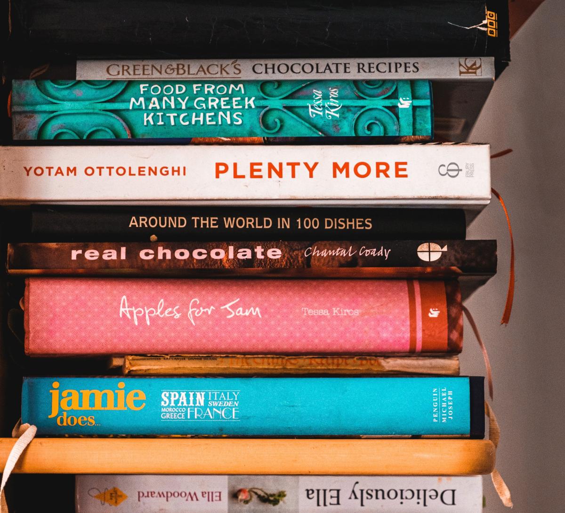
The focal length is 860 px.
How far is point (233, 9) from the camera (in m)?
0.485
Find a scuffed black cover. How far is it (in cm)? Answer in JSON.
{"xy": [122, 219], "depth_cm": 48.1}
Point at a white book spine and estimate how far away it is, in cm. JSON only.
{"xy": [288, 70], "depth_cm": 49.9}
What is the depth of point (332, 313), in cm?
48.2
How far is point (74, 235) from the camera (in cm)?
48.1
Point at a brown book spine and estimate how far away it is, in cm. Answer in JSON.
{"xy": [286, 366], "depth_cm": 48.5}
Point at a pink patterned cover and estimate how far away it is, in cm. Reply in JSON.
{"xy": [220, 328], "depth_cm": 47.7}
